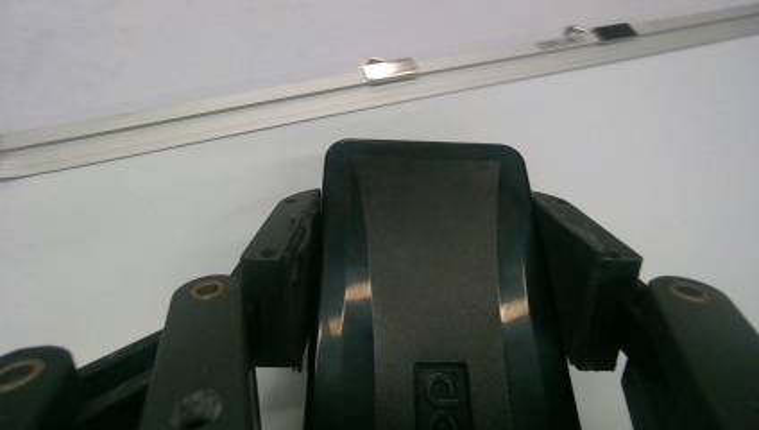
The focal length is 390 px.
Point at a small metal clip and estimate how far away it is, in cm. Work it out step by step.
Position in the image: (383, 70)
Edge pixels: (365, 73), (414, 64)
Size in the image = sqrt((414 - 365)**2 + (73 - 64)**2) = 50 px
Physical size ~ 1.9 cm
Depth = focal length * physical size / size in the image = 390 * 1.9 / 50 = 14.8 cm
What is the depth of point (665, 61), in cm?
17.4
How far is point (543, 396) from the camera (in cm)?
6.7
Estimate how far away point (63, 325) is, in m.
0.100
